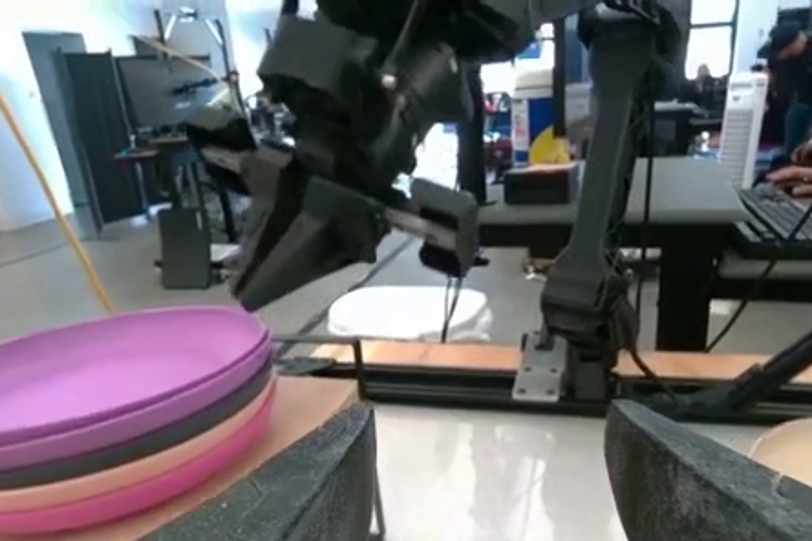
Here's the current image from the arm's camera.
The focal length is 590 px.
Prompt: Estimate the distance from the fingertips to the pink plate at (119, 503). A rough figure will do.
Response: Around 244 millimetres.

Prompt: Are the gripper fingertips closer than 200 millimetres to the purple plate at (52, 382)?
Response: Nope.

